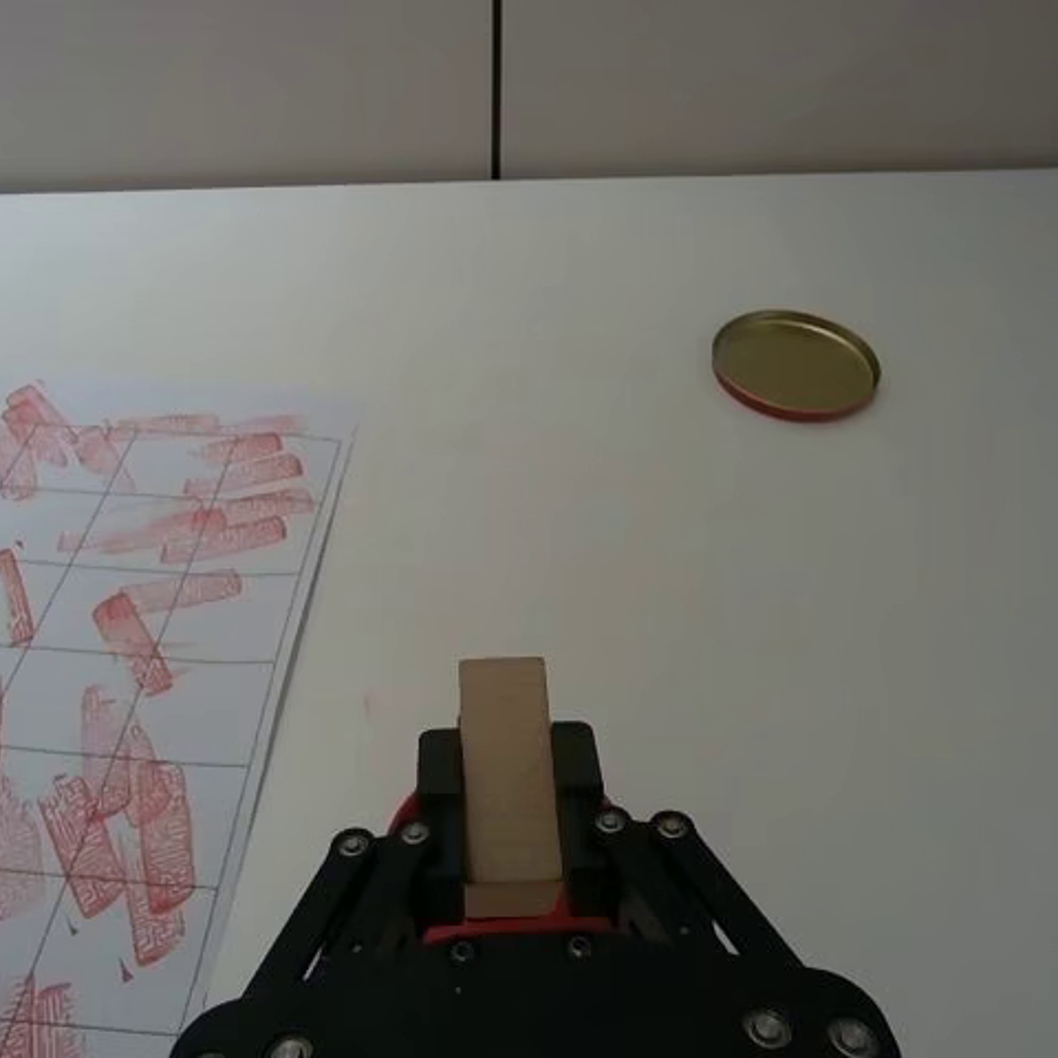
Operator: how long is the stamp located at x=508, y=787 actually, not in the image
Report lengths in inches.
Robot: 2 inches.
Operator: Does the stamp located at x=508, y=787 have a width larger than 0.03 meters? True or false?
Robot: False
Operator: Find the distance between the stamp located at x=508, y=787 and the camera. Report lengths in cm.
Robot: The depth is 16 centimeters.
